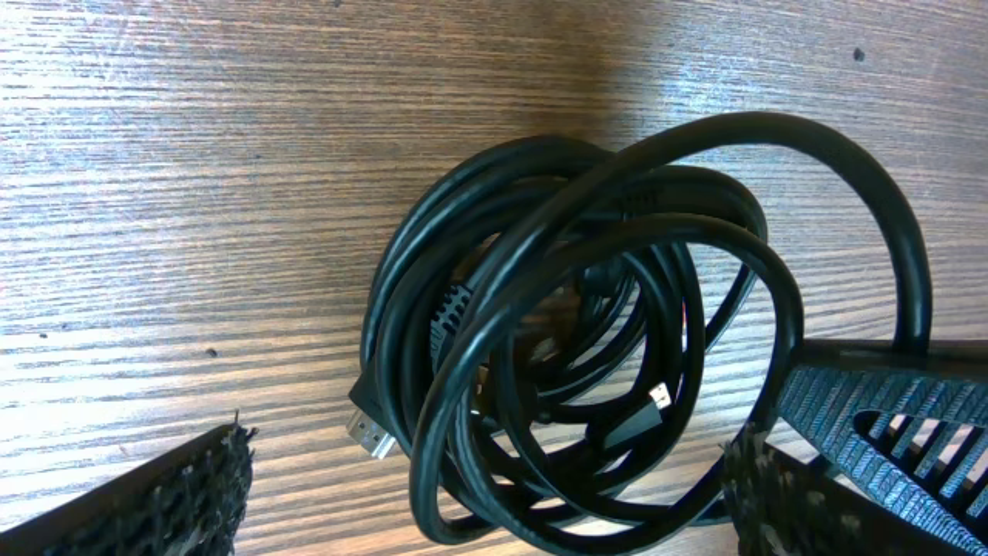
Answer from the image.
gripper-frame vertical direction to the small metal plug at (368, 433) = Down.
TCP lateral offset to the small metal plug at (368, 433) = Left 3.6 cm.
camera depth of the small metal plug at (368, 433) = 14.4 cm.
